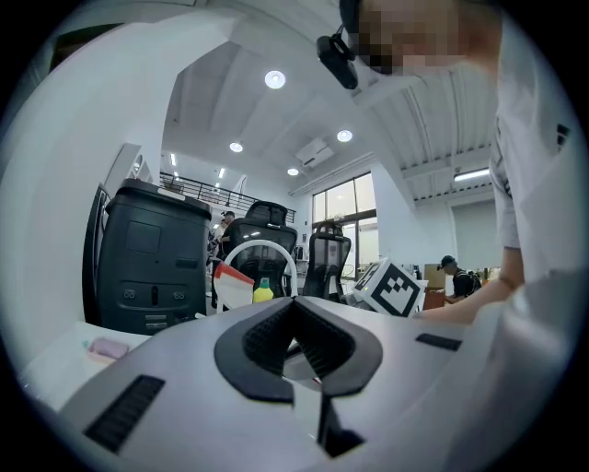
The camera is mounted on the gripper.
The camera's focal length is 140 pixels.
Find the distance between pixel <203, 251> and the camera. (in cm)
About 67.2cm
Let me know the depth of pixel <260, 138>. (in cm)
About 443.2cm
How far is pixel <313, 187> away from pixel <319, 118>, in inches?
About 131.8in
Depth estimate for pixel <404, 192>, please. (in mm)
About 2672mm
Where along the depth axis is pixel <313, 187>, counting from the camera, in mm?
About 6577mm
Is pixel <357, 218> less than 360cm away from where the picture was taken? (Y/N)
N
